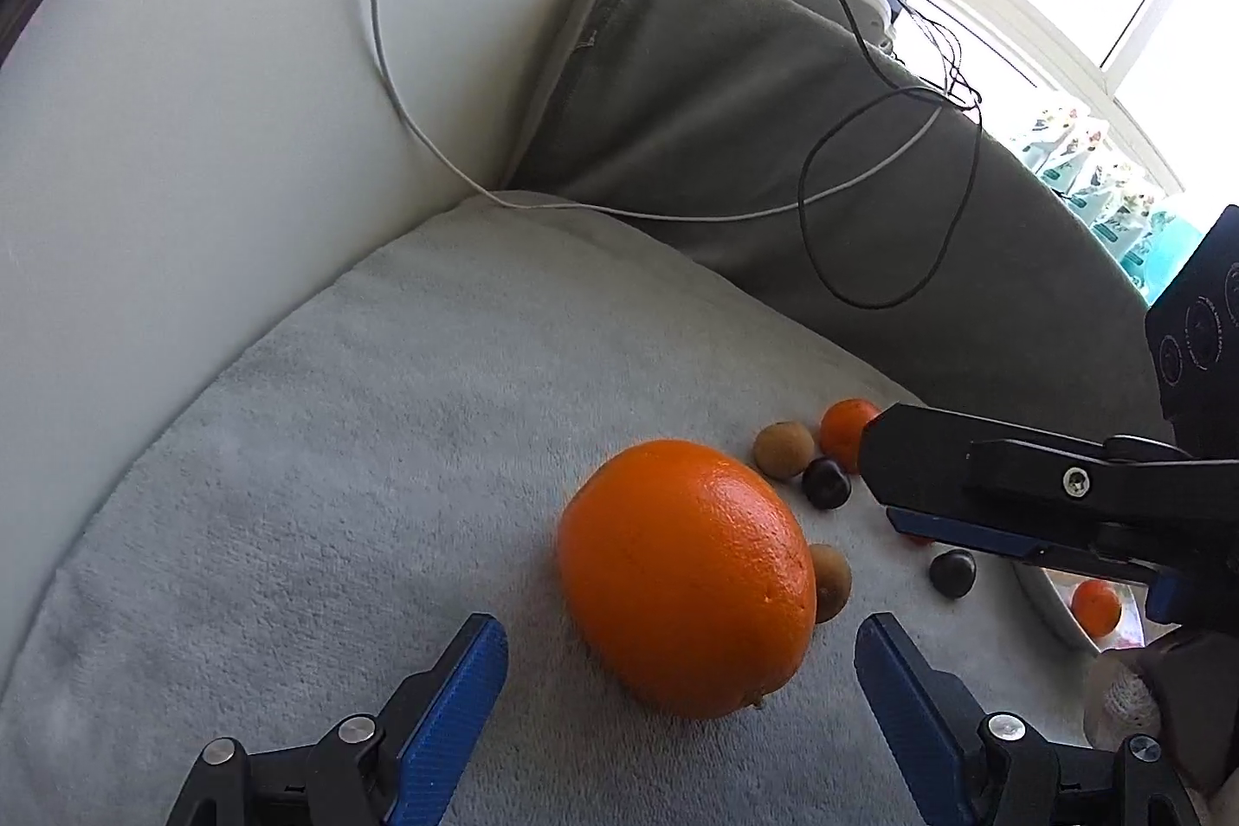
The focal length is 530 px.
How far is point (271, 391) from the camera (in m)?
0.14
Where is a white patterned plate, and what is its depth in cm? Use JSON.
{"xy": [1053, 612], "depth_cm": 24.1}
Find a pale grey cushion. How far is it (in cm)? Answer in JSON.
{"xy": [347, 465], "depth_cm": 13.5}
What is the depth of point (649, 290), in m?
0.28
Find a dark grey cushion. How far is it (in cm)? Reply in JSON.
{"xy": [737, 119], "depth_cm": 27.6}
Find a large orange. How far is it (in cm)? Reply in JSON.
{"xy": [685, 577], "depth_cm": 11.0}
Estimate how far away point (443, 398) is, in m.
0.17
